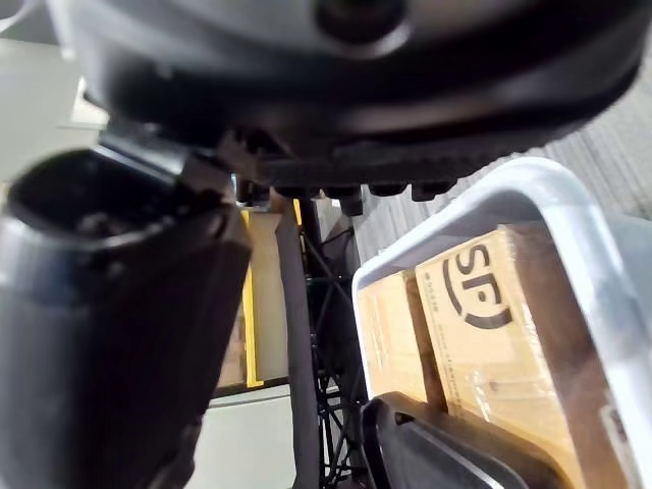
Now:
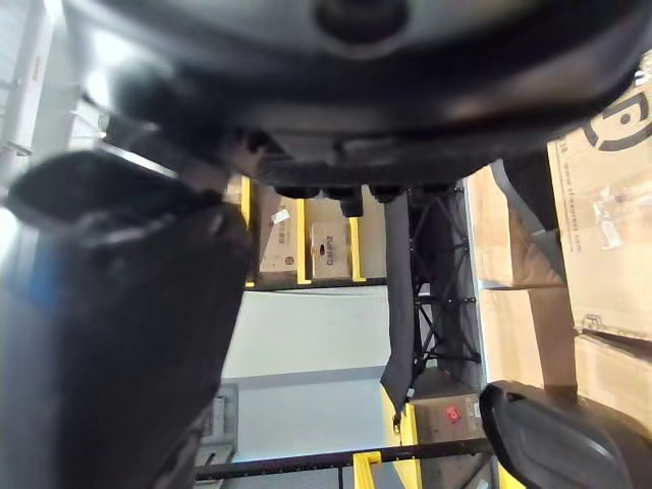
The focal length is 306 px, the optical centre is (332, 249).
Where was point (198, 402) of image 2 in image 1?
on the gripper
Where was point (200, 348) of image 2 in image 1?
on the gripper
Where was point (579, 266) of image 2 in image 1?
hidden
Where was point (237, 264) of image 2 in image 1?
on the gripper
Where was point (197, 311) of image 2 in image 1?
on the gripper
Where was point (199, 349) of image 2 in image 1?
on the gripper
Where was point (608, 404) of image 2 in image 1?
out of view
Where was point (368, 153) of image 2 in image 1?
on the gripper
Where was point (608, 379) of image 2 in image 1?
out of view
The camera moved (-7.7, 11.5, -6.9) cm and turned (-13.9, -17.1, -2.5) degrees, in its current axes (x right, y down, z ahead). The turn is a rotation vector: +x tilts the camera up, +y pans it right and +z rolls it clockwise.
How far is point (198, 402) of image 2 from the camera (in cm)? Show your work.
Match in image 1: it moves with the camera, so can't triangulate
Estimated depth ≈ 6.2 cm
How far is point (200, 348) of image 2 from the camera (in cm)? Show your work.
Match in image 1: it moves with the camera, so can't triangulate
Estimated depth ≈ 6.1 cm
